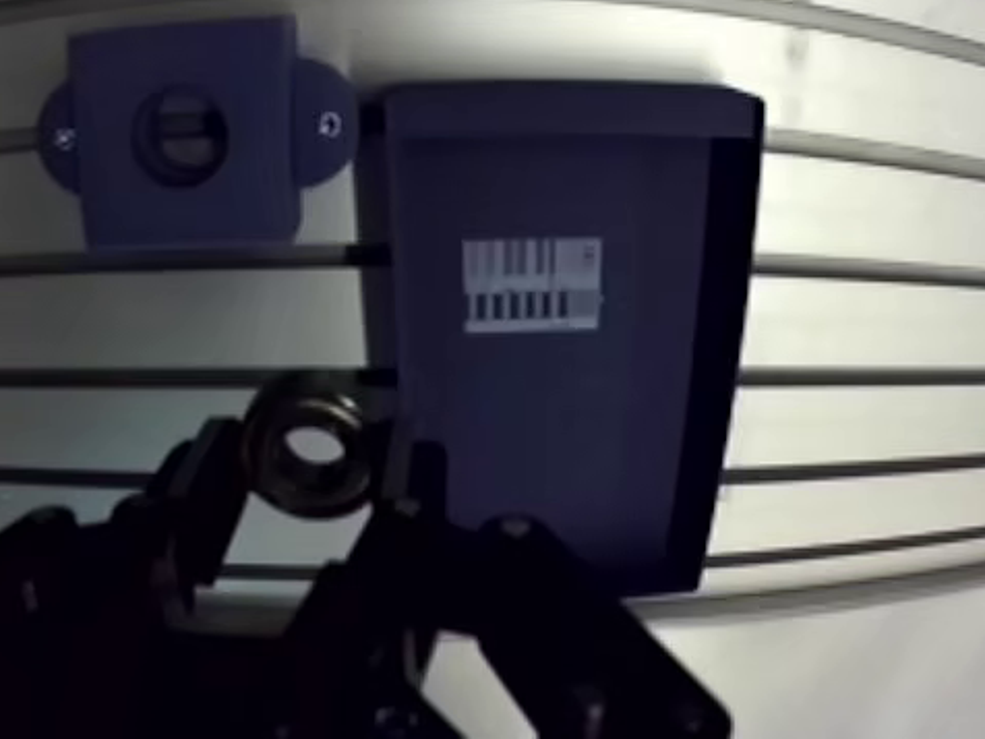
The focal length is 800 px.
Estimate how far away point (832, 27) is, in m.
0.26
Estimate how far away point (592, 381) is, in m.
0.31
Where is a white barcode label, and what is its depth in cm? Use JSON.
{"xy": [530, 278], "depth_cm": 28.7}
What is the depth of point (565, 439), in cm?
31.9
